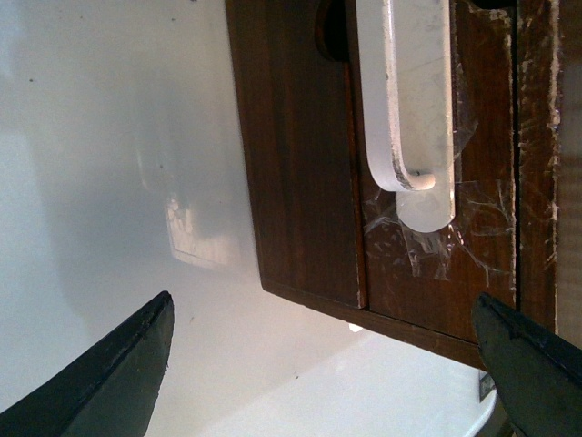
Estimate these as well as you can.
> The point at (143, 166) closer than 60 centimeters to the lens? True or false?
true
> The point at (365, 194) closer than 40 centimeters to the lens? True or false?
true
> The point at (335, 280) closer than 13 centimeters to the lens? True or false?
false
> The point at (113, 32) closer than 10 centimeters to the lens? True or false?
false
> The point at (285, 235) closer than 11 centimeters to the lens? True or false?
false
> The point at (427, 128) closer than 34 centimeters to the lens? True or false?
true
